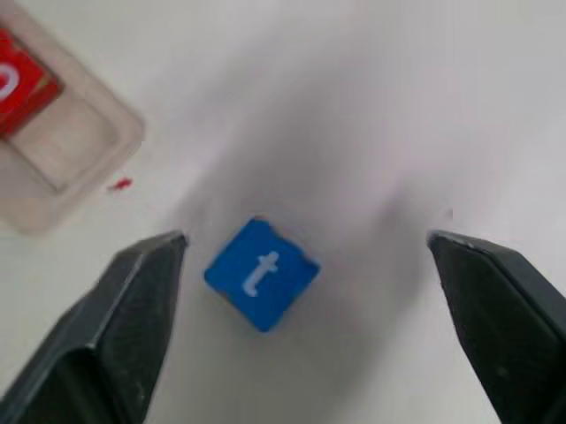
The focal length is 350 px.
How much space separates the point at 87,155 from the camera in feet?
0.460

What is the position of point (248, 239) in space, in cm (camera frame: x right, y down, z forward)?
(-1.1, 1.0, 12.6)

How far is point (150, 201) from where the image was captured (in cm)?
13.8

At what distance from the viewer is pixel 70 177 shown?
0.454 ft

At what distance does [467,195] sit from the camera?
0.437ft

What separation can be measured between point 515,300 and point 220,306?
89 millimetres

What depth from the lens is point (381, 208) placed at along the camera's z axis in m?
0.135

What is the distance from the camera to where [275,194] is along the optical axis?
0.138 metres

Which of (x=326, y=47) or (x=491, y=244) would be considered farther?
(x=326, y=47)

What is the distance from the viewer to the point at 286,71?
0.149m

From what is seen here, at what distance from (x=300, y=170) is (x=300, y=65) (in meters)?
0.047

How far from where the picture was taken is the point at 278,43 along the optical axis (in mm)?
151

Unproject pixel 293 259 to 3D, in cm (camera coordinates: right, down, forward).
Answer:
(0.5, 1.7, 12.4)

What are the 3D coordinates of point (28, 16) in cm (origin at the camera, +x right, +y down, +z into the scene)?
(-11.2, -8.8, 15.5)

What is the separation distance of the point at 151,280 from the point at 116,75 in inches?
4.52

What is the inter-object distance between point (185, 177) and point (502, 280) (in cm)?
11.2

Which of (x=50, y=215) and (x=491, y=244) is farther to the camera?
(x=50, y=215)

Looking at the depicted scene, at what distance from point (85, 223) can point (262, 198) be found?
0.070 m

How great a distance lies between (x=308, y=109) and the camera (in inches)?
5.72

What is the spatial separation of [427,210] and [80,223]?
0.135m

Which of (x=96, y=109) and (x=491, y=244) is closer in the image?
(x=491, y=244)
